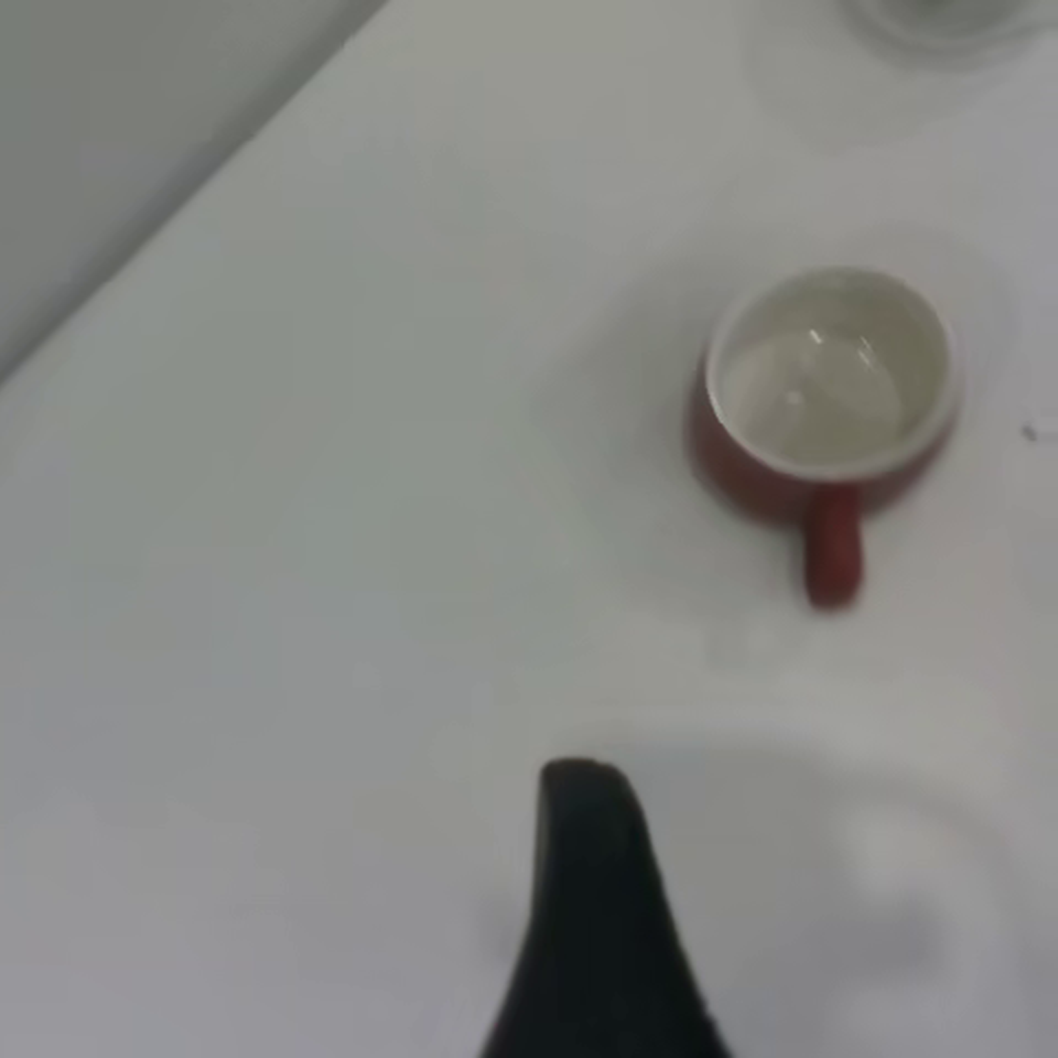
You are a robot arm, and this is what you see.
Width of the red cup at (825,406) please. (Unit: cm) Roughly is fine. Something like 8 centimeters.
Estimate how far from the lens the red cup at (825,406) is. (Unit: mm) Its depth is about 517 millimeters.
